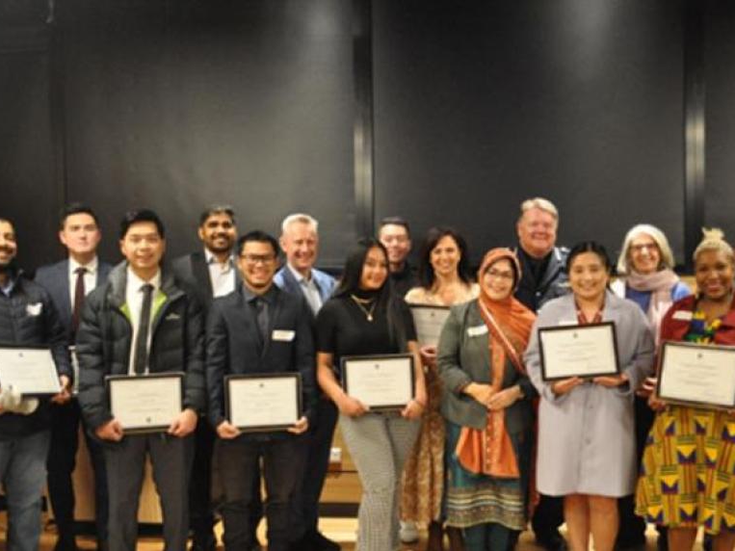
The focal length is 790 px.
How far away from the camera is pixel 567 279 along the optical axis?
3799 millimetres

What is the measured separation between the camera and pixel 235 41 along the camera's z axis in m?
5.44

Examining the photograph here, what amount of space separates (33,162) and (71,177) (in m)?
0.33

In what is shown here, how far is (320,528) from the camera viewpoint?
454 centimetres

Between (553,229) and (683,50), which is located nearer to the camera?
(553,229)

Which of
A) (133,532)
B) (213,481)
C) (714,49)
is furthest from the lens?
(714,49)

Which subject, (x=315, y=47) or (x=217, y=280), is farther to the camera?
(x=315, y=47)

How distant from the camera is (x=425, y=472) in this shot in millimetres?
3789

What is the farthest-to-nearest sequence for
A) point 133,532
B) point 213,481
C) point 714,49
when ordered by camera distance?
point 714,49 → point 213,481 → point 133,532

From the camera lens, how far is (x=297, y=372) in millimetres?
3445

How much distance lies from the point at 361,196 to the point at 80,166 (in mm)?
2005

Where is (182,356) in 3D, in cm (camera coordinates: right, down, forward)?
(-79, 35, 346)

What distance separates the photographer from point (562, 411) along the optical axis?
3221mm

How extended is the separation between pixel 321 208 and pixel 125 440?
2405 millimetres

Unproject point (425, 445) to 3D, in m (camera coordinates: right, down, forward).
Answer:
(0.28, 0.81, 3.78)

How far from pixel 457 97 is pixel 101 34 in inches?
98.2

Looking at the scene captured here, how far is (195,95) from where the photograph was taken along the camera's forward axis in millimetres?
5487

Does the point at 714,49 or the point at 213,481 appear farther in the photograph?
the point at 714,49

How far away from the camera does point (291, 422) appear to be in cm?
337

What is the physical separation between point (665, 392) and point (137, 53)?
4.22m

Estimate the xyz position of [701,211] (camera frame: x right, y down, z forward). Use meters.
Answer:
(2.18, -0.42, 5.03)

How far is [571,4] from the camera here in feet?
16.9

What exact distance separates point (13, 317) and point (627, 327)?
2640 mm
